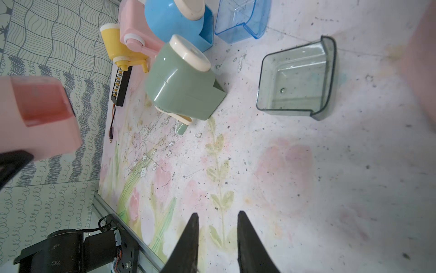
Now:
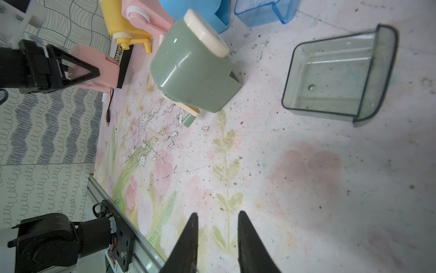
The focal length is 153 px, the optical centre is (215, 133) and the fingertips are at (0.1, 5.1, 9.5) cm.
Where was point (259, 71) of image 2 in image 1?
[240, 80]
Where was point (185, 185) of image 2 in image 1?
[182, 190]
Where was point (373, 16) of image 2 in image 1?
[324, 28]
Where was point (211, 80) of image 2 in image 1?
[196, 92]
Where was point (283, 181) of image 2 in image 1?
[266, 175]
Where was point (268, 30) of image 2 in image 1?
[245, 44]
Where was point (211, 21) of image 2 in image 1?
[195, 42]
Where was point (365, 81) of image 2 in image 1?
[323, 81]
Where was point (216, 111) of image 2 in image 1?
[206, 118]
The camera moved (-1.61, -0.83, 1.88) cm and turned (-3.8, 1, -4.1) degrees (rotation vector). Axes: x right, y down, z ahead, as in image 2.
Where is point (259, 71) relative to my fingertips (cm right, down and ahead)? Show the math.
In image 1: (240, 80)
Lens distortion: small
Corrected for the turn = (240, 80) rotated by (3.8, -1, 4.1) degrees = (242, 70)
Shift in x = 242 - 259 = -17 px
Pixels from centre = 242 - 215 = 27 px
Depth = (focal length · move right - pixels from centre · move ahead) / shift = (153 · (-1.61) - 27 · 1.88) / (-17) = (-246.33 - 50.76) / (-17) = -297.09 / (-17) = 17.5 cm
Right of the camera ≈ 5.0 cm
Down from the camera ≈ -6.6 cm
From the fingertips = (right, down, depth) - fingertips = (5.0, -6.6, 17.5) - (0.1, 5.1, 9.5) = (4.9, -11.7, 8.0) cm
Between the fingers? no
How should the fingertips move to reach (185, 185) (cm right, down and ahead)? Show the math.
In image 1: (182, 190)
Lens distortion: small
Corrected for the turn = (182, 190) rotated by (3.8, -1, 4.1) degrees = (176, 176)
Shift in x = 176 - 185 = -9 px, too small to triangulate
Depth ≈ 23.1 cm
Right of the camera ≈ -4.6 cm
Down from the camera ≈ 7.2 cm
From the fingertips = (right, down, depth) - fingertips = (-4.6, 7.2, 23.1) - (0.1, 5.1, 9.5) = (-4.7, 2.1, 13.6) cm
Between the fingers? no
